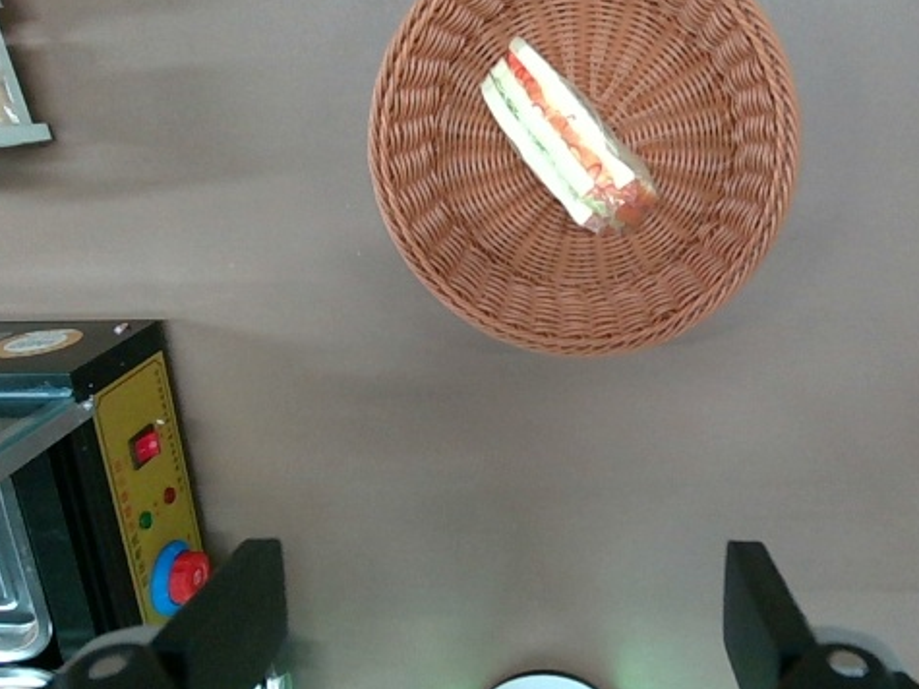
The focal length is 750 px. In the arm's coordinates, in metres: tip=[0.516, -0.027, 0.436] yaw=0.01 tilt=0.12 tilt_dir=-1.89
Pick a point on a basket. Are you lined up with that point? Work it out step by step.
Basket: at (662, 39)
Spot straight below the gripper: (568, 225)
Gap right in the image ≈ 0.066 m
Gap up in the image ≈ 0.130 m
Image right, in the arm's axes = (cos(yaw), sin(yaw)) = (cos(0.01), sin(0.01)) = (1.000, 0.010)
Image up, in the arm's axes = (-sin(yaw), cos(yaw)) = (-0.010, 1.000)
Move = gap right × image right + gap up × image up = 0.066 × (1.000, 0.010) + 0.130 × (-0.010, 1.000) = (0.065, 0.131) m
Goal = tip + move = (0.516, -0.027) + (0.065, 0.131) = (0.581, 0.104) m
Distance to move = √(0.065² + 0.131²) = 0.146 m
Lined up (within 0.02 m)? 0.146 ≥ 0.02, so no
